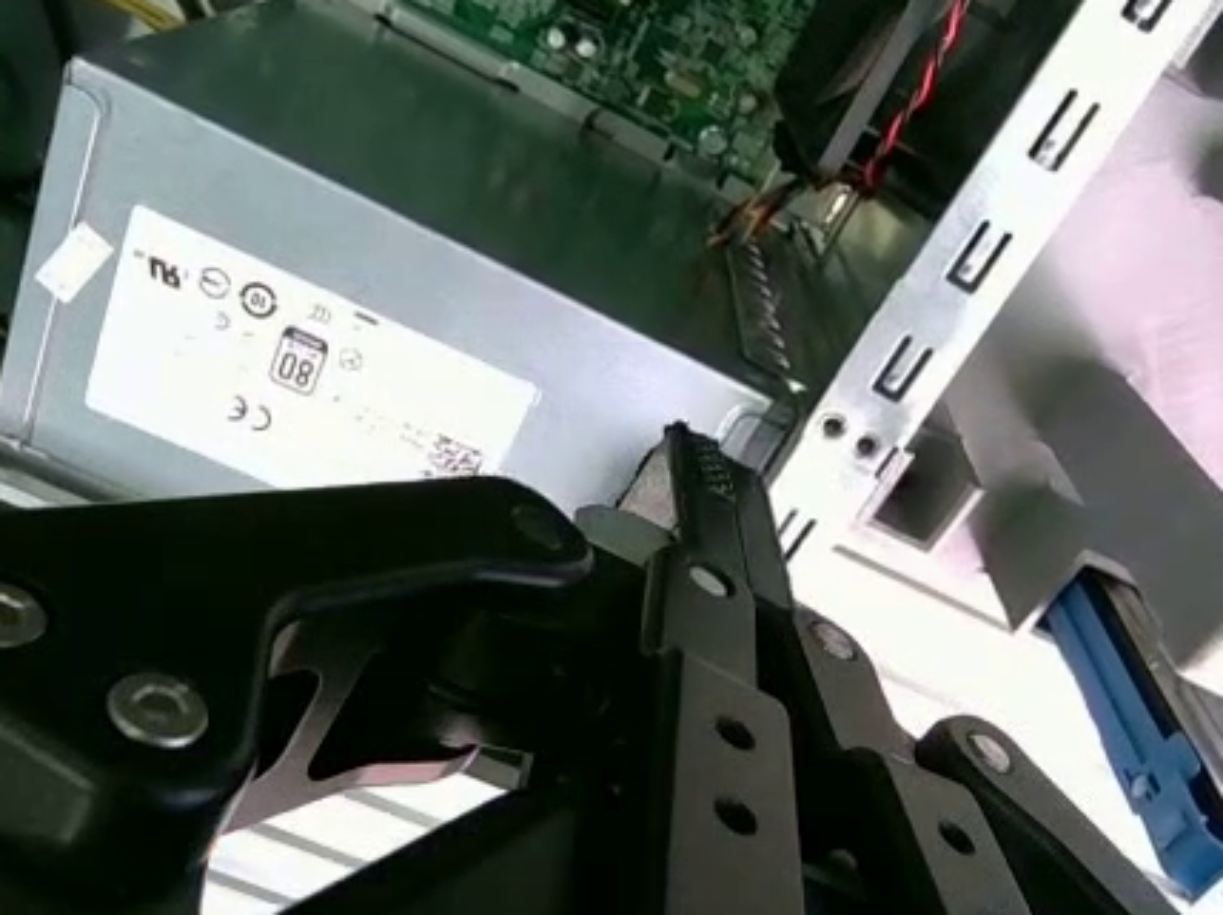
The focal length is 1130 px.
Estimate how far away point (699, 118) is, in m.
0.318
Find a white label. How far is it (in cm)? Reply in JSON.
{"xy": [240, 363], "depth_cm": 21.1}
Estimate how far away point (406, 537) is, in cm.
10.7
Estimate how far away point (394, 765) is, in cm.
11.1
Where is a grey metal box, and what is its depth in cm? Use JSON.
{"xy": [323, 263], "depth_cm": 20.1}
